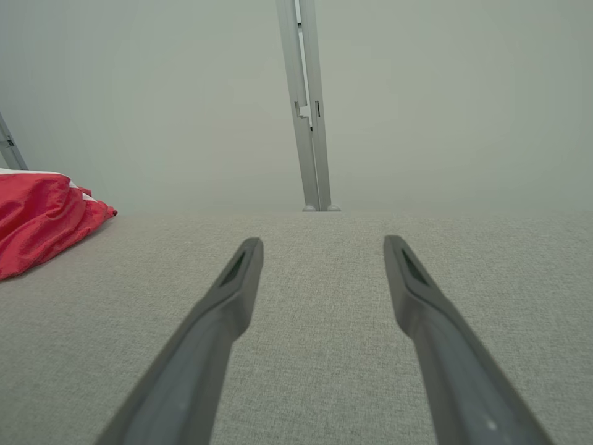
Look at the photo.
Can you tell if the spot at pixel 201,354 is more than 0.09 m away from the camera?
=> no
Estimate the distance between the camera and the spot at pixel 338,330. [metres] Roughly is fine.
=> Maybe 0.26 m.
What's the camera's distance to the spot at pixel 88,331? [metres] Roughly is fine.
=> Approximately 0.30 m.
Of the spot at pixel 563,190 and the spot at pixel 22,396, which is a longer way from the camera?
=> The spot at pixel 563,190, it's more distant.
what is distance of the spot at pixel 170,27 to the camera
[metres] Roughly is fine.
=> 0.71 m.
